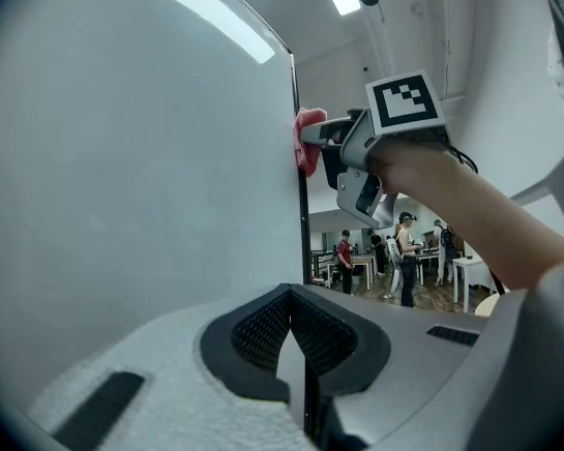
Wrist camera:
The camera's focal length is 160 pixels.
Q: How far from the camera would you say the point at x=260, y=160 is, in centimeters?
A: 17.1
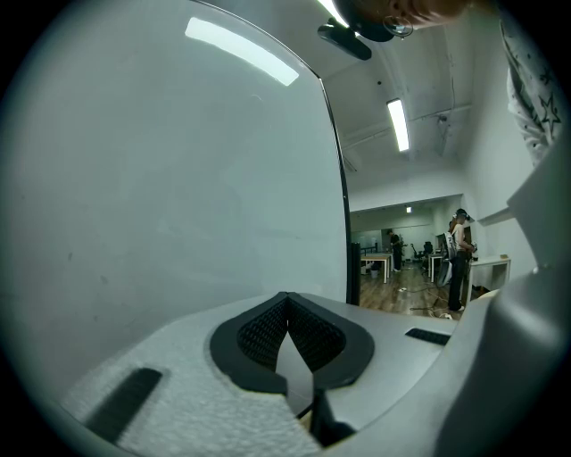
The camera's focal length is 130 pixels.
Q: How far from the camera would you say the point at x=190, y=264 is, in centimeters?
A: 8.6
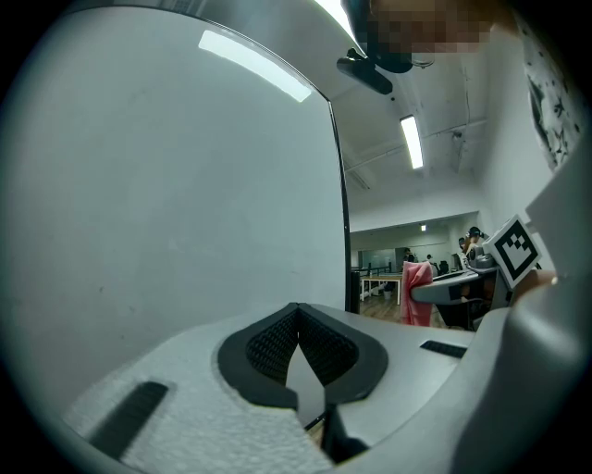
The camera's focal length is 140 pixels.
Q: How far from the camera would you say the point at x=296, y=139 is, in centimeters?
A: 22.7
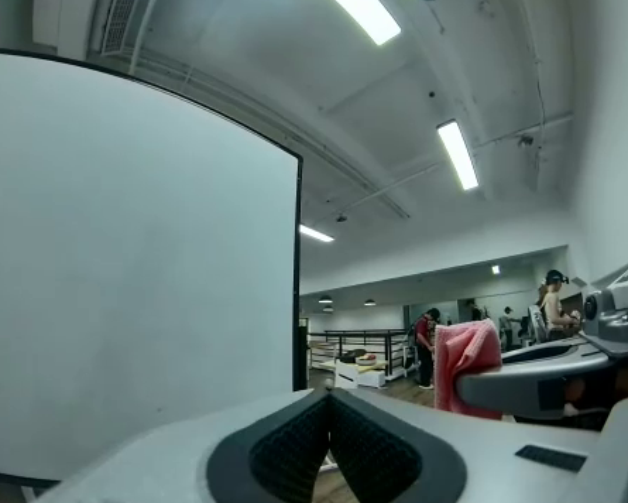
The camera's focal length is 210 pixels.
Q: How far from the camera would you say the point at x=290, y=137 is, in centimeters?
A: 247.4
